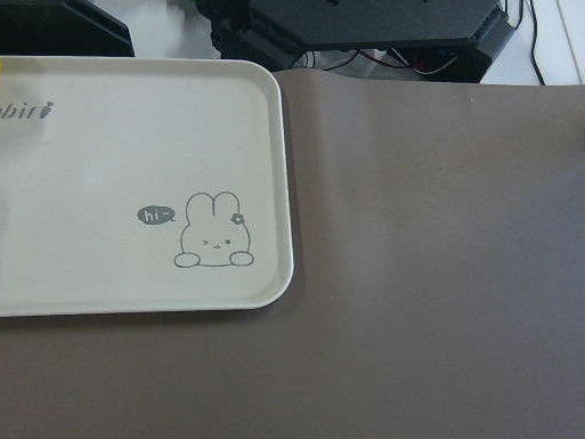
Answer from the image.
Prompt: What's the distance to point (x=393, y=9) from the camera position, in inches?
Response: About 19.6 in

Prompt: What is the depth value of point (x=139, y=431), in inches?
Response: About 13.8 in

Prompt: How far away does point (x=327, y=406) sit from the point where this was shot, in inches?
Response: About 14.6 in

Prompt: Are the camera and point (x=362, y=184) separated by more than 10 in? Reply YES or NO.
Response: YES

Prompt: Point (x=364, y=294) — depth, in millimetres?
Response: About 407 mm

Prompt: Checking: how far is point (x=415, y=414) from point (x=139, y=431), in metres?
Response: About 0.192 m

